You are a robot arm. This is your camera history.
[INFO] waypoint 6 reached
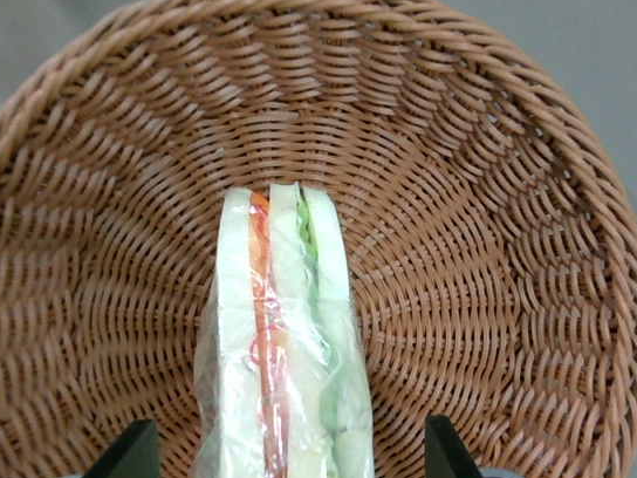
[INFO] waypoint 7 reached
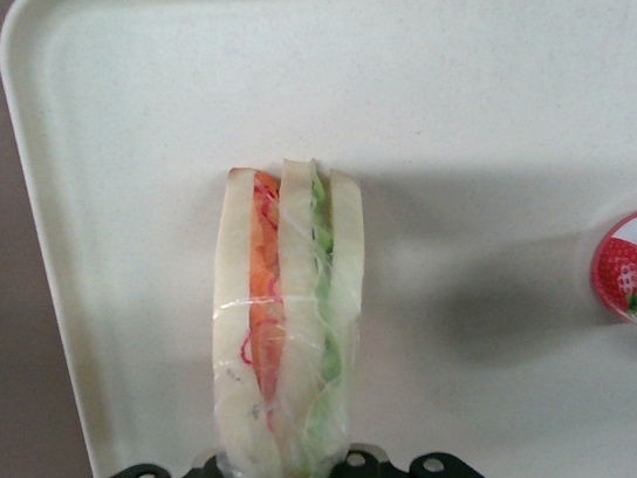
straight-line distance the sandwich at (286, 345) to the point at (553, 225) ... 13.1 centimetres
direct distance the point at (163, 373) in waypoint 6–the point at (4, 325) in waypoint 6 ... 7.2 centimetres
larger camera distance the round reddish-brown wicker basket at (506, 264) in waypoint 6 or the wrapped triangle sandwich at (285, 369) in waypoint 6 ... the round reddish-brown wicker basket
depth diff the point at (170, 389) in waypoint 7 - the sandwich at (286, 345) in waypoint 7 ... 8.7 centimetres
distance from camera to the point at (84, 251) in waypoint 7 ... 20.0 centimetres
